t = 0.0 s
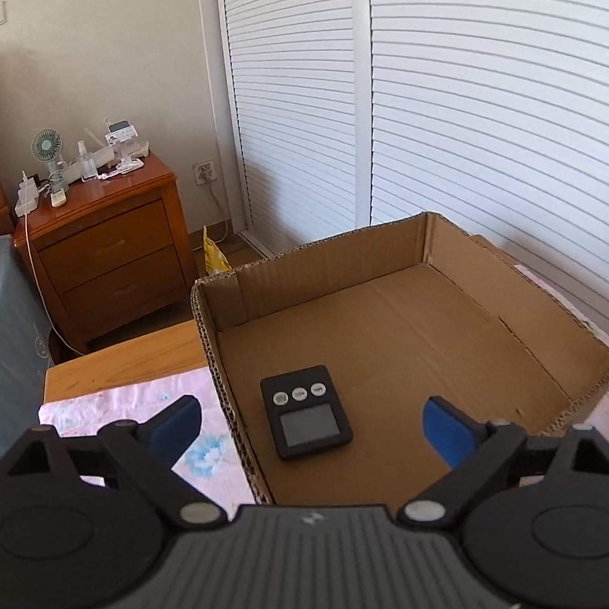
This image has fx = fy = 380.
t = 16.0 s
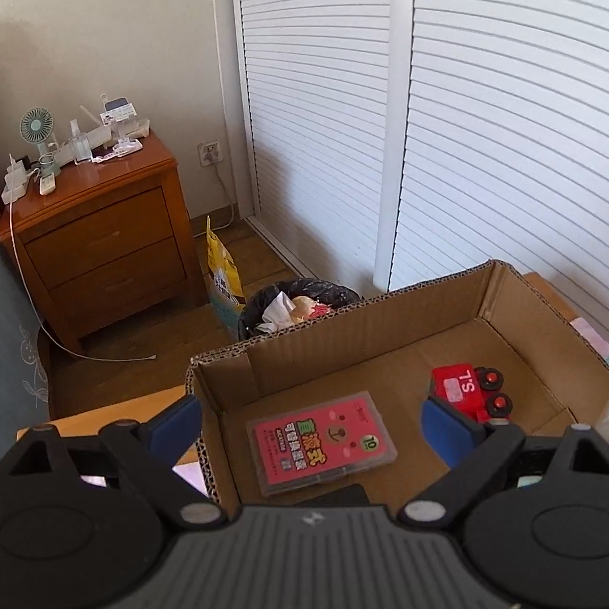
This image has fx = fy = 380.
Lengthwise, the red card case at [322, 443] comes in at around 8.7 centimetres.
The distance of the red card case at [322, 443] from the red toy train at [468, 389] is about 10.2 centimetres.
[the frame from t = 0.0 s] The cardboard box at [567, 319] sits 24.6 centimetres from the camera.
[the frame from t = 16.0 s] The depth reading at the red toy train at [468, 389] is 23.4 centimetres.
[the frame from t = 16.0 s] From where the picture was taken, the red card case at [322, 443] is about 23.2 centimetres away.
